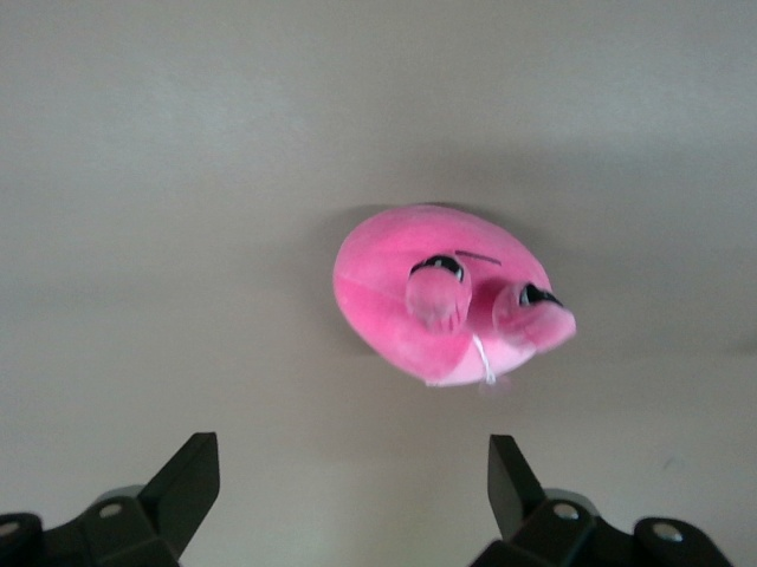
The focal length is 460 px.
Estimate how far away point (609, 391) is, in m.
0.517
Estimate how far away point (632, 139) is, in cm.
43.2
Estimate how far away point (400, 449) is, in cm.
53.5
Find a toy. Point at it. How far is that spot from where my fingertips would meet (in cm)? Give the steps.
Where the fingertips would meet: at (353, 461), depth ≈ 16.4 cm
Toy: at (438, 286), depth ≈ 27.6 cm
Forward = object depth - fingertip depth = 27.6 - 16.4 = 11.2 cm
Right of the fingertips ≈ 4.4 cm
Down from the fingertips ≈ -6.4 cm
Straight-line distance = √(forward² + right² + down²) = √(11.2² + 4.4² + (-6.4)²) = 13.6 cm
